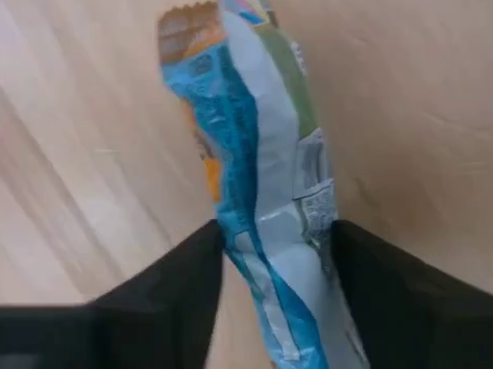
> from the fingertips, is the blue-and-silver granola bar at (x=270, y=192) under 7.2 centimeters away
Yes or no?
Yes
